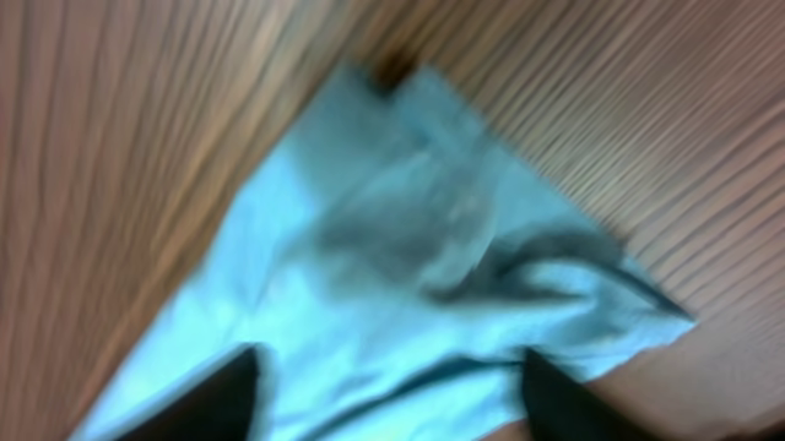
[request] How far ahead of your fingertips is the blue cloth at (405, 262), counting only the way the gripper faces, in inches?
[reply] Close to 3.4 in.
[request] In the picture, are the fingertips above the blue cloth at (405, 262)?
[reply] No.
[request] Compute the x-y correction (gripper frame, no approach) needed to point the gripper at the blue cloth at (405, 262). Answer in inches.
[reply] Go 0.3 in to the right and 0.9 in down.
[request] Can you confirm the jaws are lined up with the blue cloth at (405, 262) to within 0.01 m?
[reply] No
